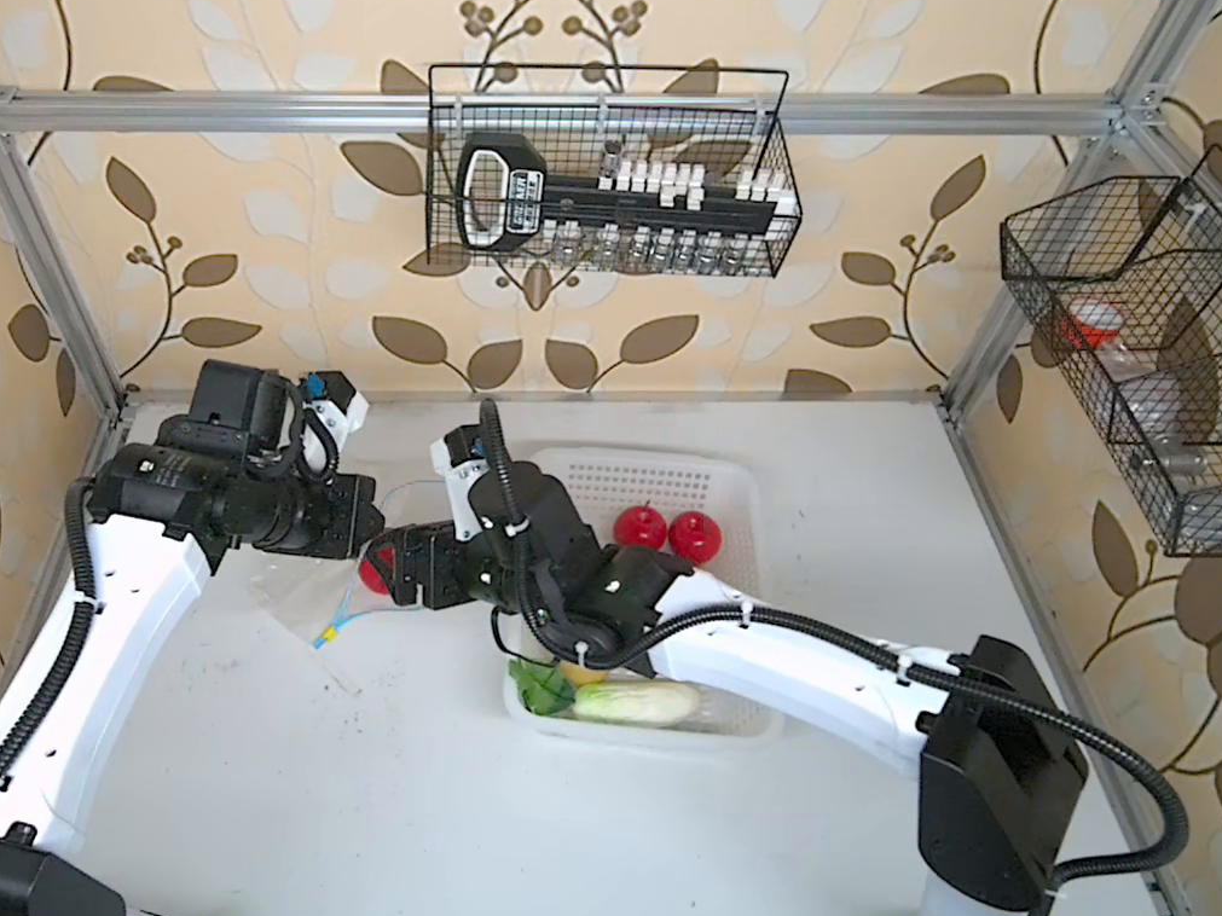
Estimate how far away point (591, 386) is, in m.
1.257
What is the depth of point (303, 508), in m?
0.651
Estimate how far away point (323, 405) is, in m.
0.692
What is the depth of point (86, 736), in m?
0.450
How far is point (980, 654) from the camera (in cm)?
49.3
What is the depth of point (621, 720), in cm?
87.9
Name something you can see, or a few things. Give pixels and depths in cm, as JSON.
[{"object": "red capped bottle in basket", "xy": [1095, 323], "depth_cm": 81.6}, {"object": "white radish green leaves", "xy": [542, 691], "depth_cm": 87.6}]
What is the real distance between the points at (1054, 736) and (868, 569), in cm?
58.9
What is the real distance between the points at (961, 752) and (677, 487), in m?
0.602
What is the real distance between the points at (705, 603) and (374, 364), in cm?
74.0
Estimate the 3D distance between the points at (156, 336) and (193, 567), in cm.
77.3
